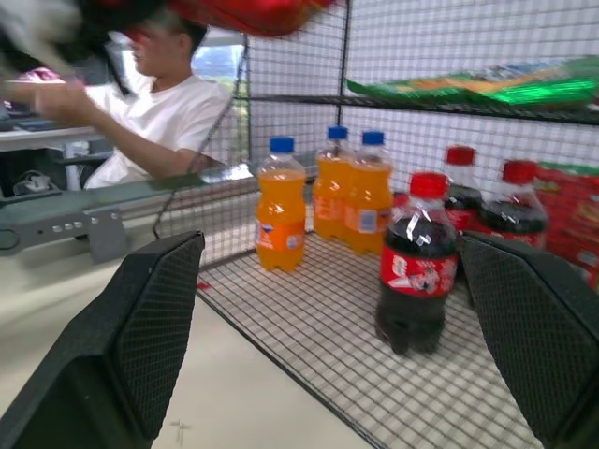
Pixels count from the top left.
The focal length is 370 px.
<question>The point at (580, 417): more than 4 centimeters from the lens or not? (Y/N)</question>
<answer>Y</answer>
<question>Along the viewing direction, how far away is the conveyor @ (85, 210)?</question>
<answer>45.9 centimeters</answer>
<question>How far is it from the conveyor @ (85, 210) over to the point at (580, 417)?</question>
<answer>50.6 centimeters</answer>
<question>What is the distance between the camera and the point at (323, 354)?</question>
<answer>33.0 centimeters</answer>
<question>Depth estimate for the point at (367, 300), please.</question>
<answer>41.5 centimeters</answer>
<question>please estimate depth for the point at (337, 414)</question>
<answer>27.1 centimeters</answer>
